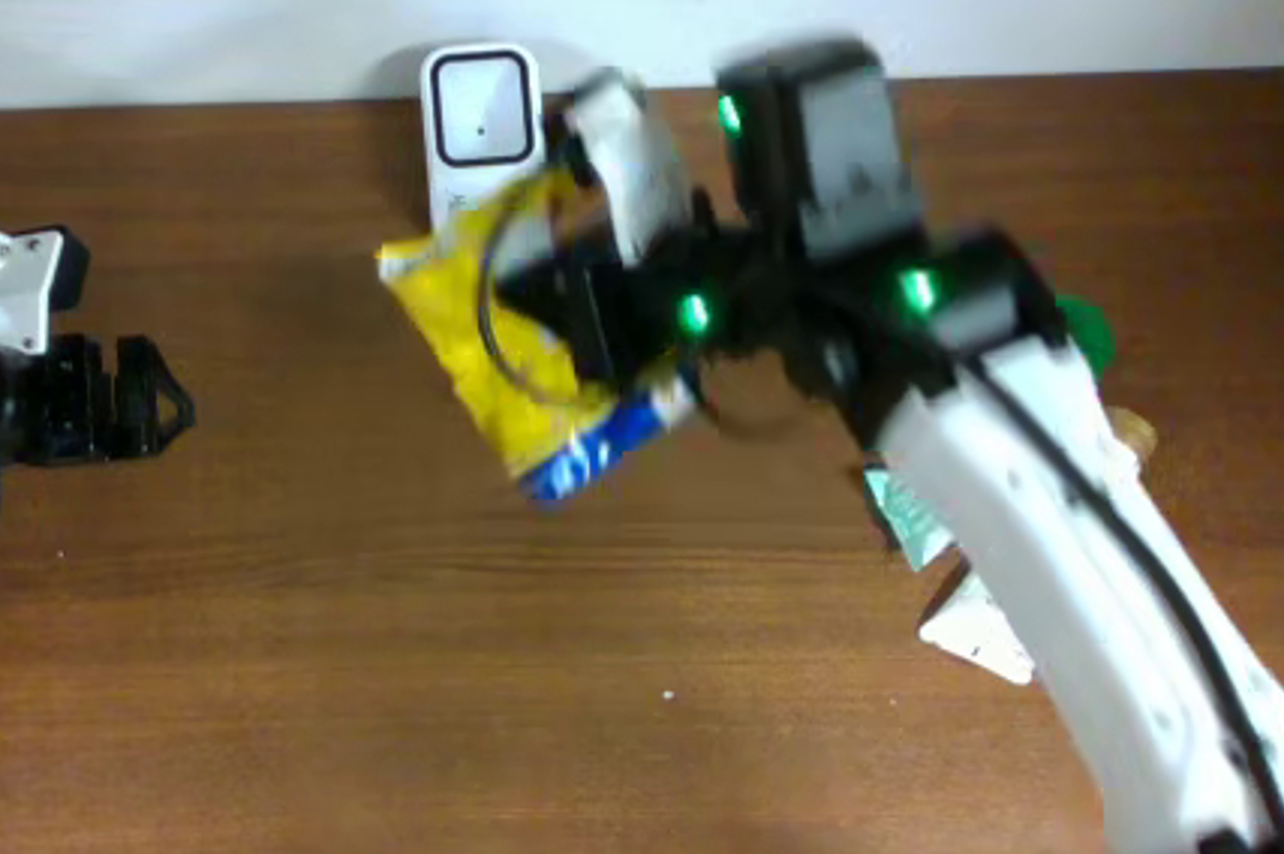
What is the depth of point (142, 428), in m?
0.72
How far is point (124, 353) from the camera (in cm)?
73.7
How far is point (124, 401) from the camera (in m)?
0.73
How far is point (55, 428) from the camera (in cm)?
71.8
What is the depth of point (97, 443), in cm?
71.4
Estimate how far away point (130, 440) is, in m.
0.73
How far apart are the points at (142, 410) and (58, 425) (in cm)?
4.4
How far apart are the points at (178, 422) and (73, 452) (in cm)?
8.0
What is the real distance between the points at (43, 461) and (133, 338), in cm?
8.1
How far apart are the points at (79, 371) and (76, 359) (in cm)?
0.7
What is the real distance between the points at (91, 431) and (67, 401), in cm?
2.2
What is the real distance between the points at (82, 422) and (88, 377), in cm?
2.4
